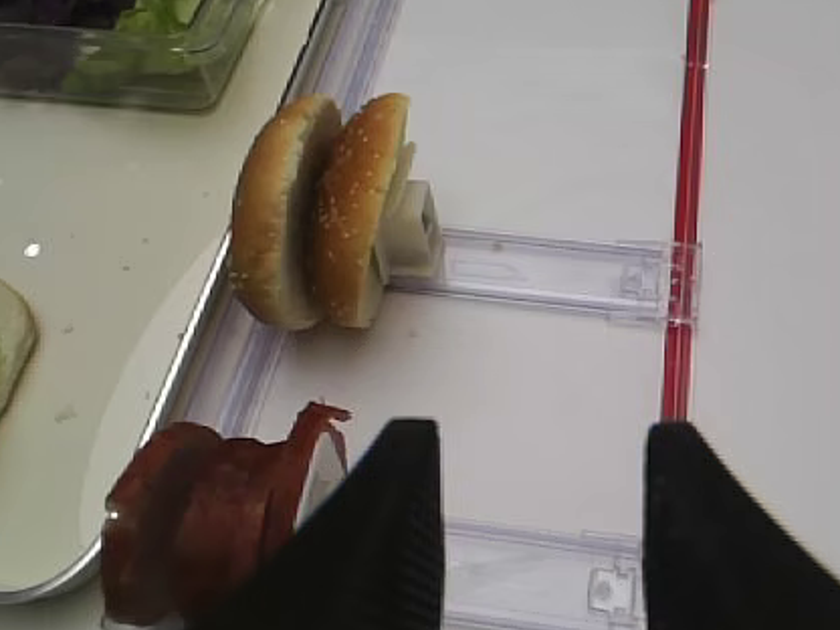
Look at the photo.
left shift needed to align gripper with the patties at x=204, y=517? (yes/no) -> Yes
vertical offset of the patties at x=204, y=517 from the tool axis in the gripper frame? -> Down by 0.115 m
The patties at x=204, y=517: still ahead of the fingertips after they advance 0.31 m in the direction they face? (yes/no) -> No
